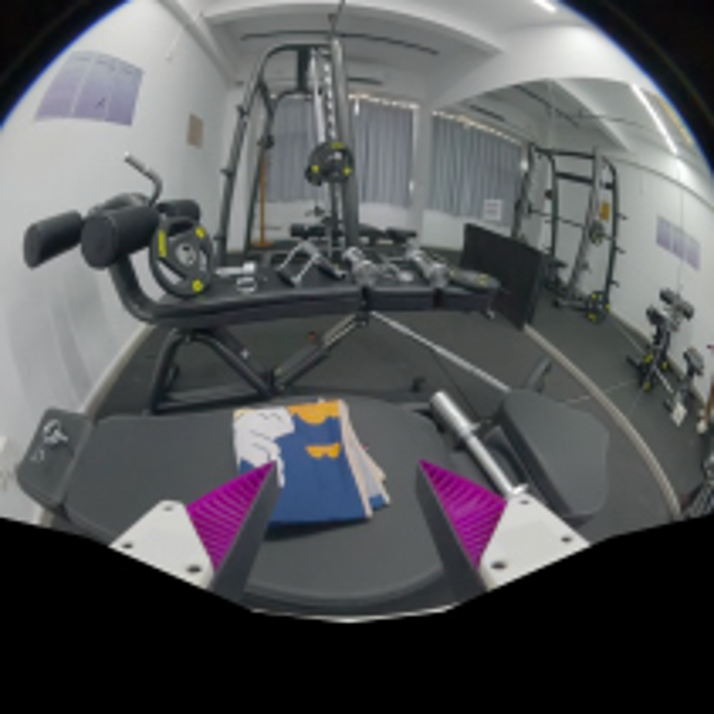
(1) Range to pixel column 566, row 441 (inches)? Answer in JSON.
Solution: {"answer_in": 19.0}
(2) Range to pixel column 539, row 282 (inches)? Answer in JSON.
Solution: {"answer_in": 80.3}
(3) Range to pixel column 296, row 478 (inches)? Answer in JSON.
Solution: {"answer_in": 14.5}
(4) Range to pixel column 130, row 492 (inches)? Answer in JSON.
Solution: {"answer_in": 12.1}
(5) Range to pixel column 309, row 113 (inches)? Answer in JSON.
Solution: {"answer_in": 125.7}
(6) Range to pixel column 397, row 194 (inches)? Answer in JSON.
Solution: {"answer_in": 168.3}
